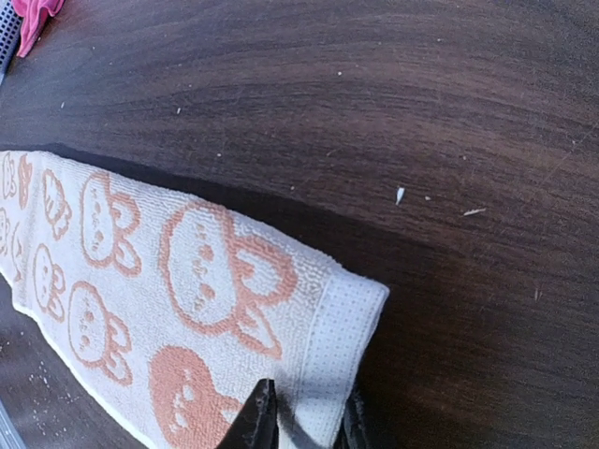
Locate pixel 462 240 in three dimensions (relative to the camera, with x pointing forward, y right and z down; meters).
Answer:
(0.086, 0.047, 0.005)

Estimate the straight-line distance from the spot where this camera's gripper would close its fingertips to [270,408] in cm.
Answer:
1.8

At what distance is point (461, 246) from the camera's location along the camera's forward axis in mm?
86

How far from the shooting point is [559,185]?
74 millimetres

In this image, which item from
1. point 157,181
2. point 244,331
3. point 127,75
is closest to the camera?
point 244,331

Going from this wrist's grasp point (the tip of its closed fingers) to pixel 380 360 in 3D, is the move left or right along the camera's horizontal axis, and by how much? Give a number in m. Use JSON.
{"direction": "right", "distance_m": 0.022}

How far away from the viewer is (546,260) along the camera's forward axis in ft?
0.245

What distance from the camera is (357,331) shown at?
3.30 inches

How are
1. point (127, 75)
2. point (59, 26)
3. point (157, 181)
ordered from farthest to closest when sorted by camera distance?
point (59, 26) > point (127, 75) > point (157, 181)

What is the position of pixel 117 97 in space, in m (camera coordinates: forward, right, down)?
(0.159, -0.113, -0.075)

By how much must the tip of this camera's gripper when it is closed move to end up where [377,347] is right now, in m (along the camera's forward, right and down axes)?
(0.000, 0.021, -0.015)

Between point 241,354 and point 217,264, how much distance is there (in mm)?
32

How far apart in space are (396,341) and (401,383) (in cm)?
1.4

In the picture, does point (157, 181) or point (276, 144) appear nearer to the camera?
point (276, 144)

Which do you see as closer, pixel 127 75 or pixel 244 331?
pixel 244 331

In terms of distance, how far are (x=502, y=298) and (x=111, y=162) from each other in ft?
0.622

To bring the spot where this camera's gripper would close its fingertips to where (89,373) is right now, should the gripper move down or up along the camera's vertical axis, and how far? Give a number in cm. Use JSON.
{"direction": "down", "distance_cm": 3.3}

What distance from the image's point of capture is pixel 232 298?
0.102m

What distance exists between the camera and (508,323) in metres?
0.077

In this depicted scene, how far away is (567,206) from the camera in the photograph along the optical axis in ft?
0.239

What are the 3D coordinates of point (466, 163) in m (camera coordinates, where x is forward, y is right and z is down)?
(0.087, 0.049, -0.018)

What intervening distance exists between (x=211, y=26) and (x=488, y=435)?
0.207 metres

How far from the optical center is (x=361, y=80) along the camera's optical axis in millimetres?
102

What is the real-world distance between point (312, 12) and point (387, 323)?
0.122 metres

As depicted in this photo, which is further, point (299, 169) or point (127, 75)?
point (127, 75)

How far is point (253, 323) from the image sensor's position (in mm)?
98

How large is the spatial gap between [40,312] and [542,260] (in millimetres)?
283
